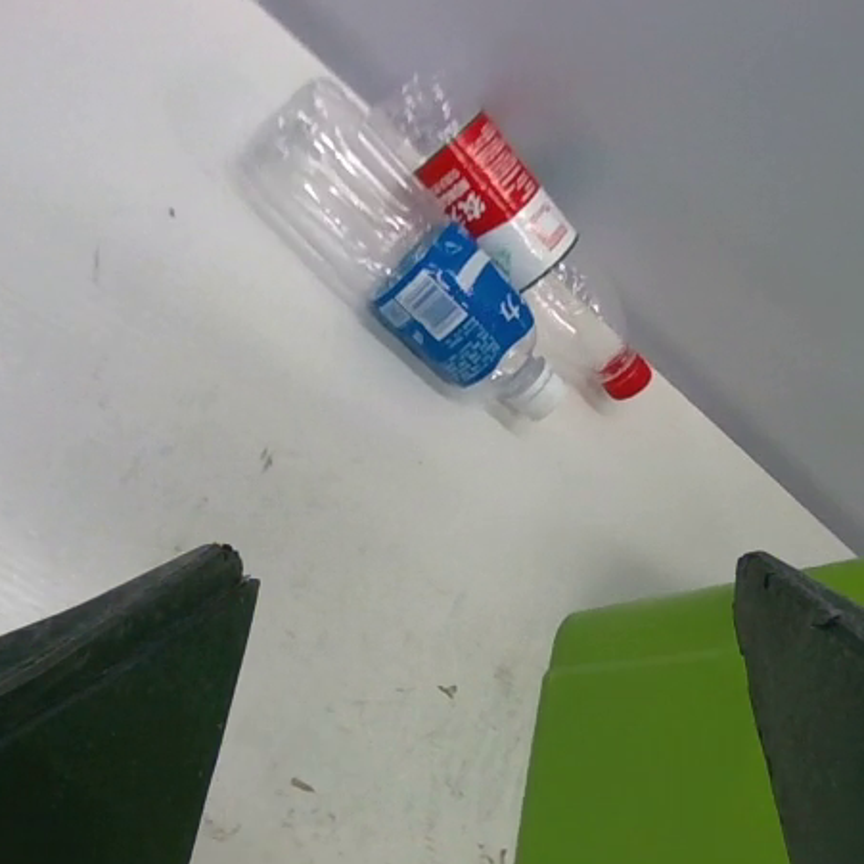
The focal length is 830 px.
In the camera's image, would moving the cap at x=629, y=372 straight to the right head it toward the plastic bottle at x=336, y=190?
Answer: No
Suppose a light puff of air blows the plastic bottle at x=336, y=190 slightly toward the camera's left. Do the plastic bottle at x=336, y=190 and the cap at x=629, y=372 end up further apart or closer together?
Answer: Further apart
